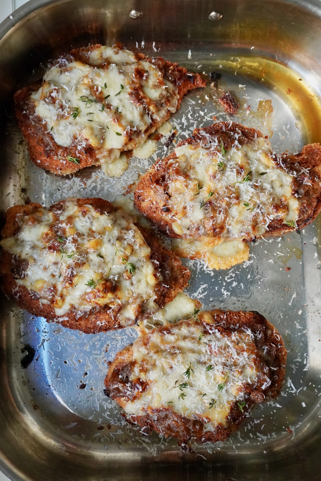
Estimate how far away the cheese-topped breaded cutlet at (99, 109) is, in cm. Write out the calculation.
Opposite edges: (31, 160), (184, 68)
True size ≈ 16.4 cm
Size in the image = √((184 − 31)² + (160 − 68)²) = 179 px
Focal length ≈ 450 px
Depth = focal length × true size ÷ size in the image = 450 × 16.4 ÷ 179 = 41.2 cm
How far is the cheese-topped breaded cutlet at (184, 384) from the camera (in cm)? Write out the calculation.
Opposite edges: (104, 379), (283, 379)
True size ≈ 16.2 cm
Size in the image = 283 − 104 = 179 px
Depth = focal length × true size ÷ size in the image = 450 × 16.2 ÷ 179 = 40.7 cm
